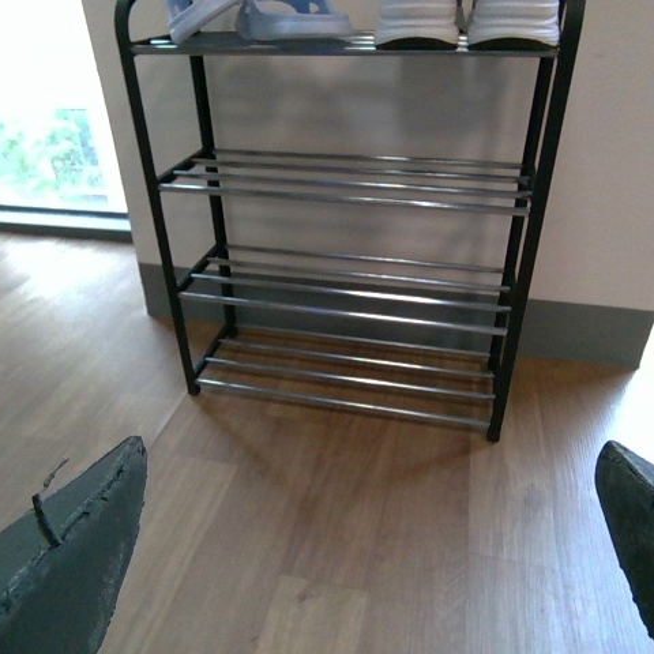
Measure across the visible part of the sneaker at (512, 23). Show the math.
Real size ≈ 8.3 cm
Endpoints: (470, 23), (557, 23)
Apparent size = 557 - 470 = 87 px
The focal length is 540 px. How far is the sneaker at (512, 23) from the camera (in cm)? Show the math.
Depth = focal length · real size / apparent size = 540 · 8.3 / 87 = 51.5 cm
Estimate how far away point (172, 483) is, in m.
0.79
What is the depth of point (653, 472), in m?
0.09
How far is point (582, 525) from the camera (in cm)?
70.4
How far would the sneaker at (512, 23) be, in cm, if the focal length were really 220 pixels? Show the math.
Depth = focal length · real size / apparent size = 220 · 8.3 / 87 = 21.0 cm
